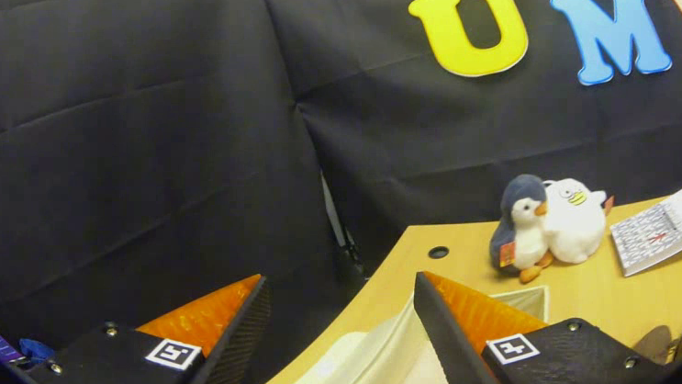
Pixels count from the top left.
the storage box @ (x=378, y=379) depth: 31.5 centimeters
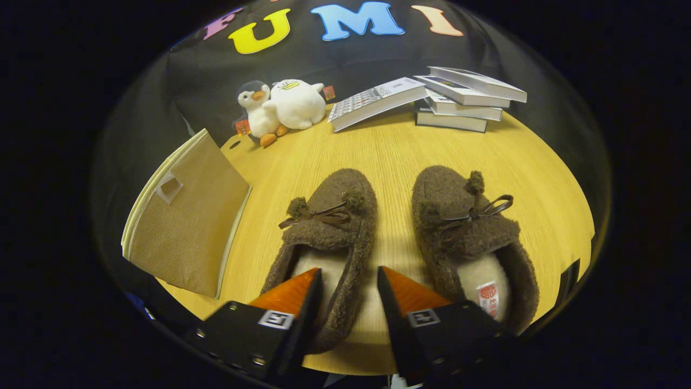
the spot at pixel (x=257, y=187) depth: 34.2 centimeters
